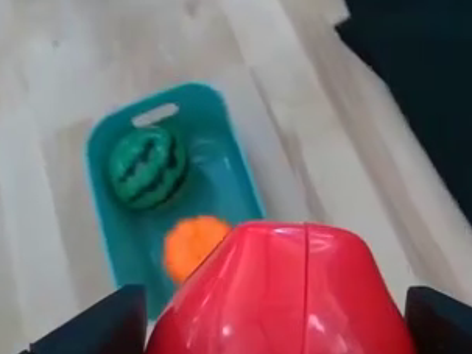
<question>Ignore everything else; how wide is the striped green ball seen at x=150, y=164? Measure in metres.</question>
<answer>approximately 0.052 m</answer>
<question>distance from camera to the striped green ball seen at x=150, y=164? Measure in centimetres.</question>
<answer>approximately 32.6 cm</answer>
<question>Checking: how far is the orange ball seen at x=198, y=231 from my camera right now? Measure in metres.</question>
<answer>approximately 0.326 m</answer>
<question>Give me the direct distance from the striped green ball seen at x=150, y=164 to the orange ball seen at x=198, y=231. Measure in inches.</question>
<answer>approximately 2.1 in</answer>
